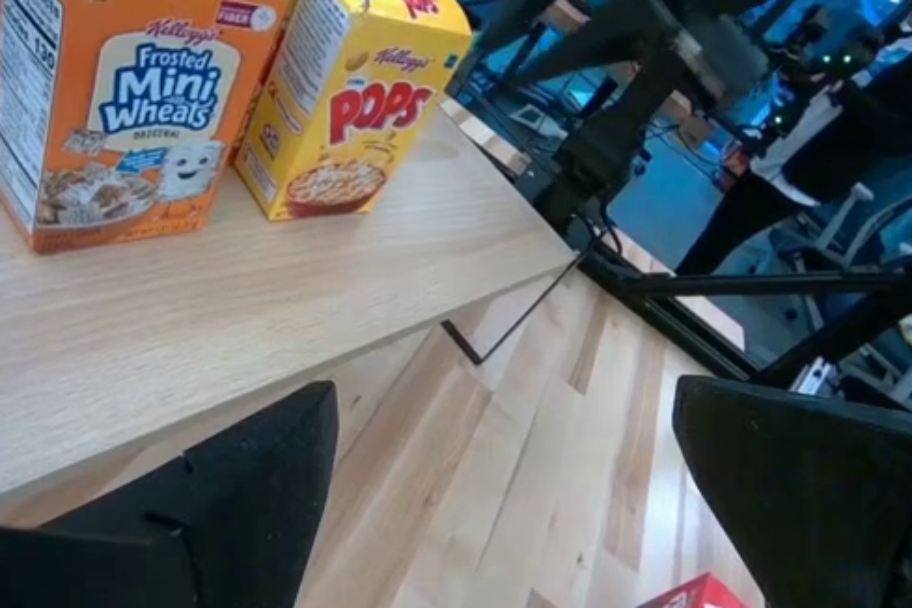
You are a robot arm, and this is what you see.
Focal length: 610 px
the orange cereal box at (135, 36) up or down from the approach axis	up
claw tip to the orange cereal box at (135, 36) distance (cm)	16.9
